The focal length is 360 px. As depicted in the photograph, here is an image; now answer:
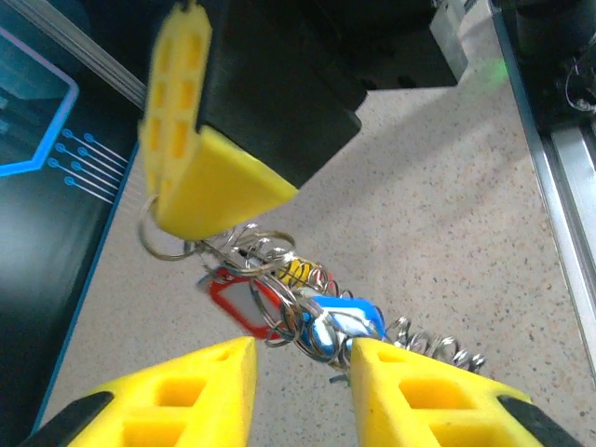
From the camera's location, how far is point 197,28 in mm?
93

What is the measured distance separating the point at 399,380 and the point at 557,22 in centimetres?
37.7

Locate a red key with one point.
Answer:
[231, 300]

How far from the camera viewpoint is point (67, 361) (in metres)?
0.589

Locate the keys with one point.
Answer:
(312,312)

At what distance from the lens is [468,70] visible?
415mm

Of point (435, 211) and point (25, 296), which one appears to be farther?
point (25, 296)

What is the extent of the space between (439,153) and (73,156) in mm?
692

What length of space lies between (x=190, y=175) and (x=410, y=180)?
0.336 metres

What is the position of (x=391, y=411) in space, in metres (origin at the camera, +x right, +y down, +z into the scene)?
(0.015, 0.031, 0.059)

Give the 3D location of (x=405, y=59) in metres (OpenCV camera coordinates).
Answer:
(0.032, -0.049, 0.107)

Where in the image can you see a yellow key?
[300, 271]

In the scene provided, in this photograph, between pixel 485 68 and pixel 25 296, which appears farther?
pixel 25 296

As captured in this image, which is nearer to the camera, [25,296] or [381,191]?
[381,191]

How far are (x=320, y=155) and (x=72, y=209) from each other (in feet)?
2.438

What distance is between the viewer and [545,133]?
0.337 meters

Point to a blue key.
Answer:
(354,315)

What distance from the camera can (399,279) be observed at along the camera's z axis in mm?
351

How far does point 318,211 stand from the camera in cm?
44.4

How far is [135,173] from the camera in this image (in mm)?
761

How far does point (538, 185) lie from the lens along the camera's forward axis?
0.319 metres
